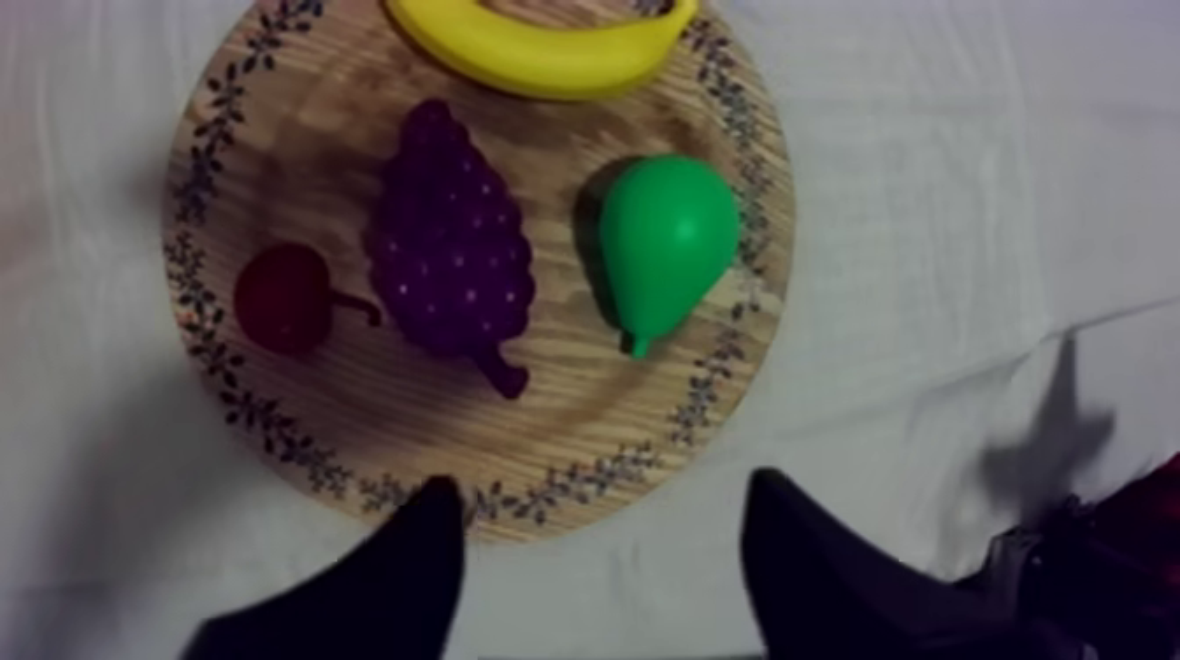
Operator: How wide does the green pear measure?
Robot: 6.3 cm
Operator: Work out which of the small red fruit and the round wooden board is closer to the camera.
Robot: the small red fruit
Operator: Find the real distance, not the image one, between the green pear at (x=668, y=229) and the yellow banana at (x=543, y=46).
Robot: 10.1 cm
